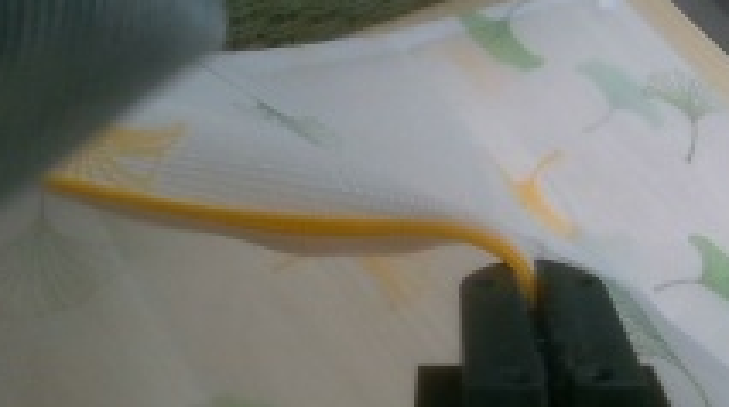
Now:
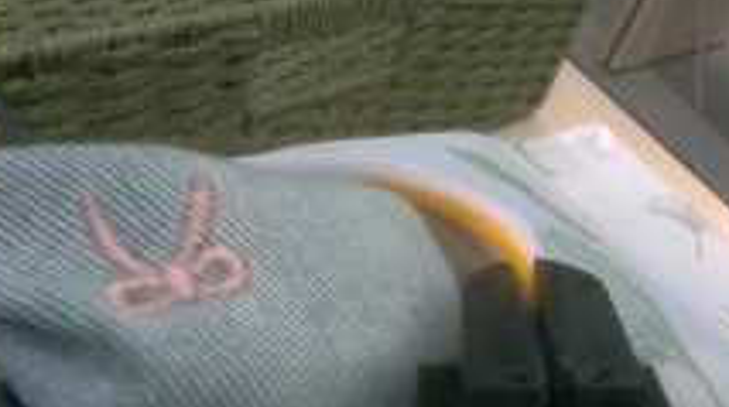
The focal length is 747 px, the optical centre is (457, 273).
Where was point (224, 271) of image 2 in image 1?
moved
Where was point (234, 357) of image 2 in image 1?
moved
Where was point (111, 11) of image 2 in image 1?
out of view
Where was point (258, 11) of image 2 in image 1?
out of view
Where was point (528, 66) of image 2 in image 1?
out of view
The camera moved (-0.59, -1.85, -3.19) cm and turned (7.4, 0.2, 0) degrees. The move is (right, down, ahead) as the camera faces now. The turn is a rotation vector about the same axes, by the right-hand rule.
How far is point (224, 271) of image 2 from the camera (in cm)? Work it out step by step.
Same point in image 1: it moved, so can't triangulate
Depth ≈ 9.2 cm
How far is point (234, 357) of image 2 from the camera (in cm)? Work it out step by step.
Same point in image 1: it moved, so can't triangulate
Depth ≈ 9.0 cm
